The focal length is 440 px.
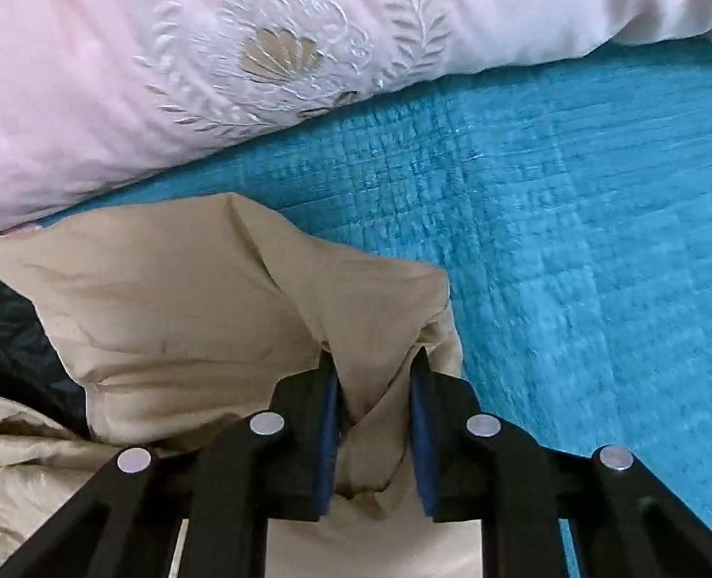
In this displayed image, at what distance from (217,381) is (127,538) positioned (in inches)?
3.59

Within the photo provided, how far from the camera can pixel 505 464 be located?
0.07 metres

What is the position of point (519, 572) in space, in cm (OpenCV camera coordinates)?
(2.1, 3.9, 4.6)

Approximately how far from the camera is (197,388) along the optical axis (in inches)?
5.60

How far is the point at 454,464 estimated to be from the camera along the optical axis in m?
0.07

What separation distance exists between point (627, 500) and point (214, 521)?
0.210ft

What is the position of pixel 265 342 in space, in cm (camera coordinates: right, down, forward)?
(-2.9, 1.8, 13.9)

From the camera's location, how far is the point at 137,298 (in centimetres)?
13.7

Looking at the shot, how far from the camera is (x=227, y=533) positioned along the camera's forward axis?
0.174 ft

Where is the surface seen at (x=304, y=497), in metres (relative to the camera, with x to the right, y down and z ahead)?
(-0.009, 0.035, 0.067)

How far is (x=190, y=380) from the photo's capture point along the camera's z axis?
142 millimetres

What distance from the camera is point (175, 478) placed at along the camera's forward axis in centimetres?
7.0

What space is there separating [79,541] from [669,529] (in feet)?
0.31

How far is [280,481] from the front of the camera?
7.0 cm

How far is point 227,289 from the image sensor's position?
136 millimetres
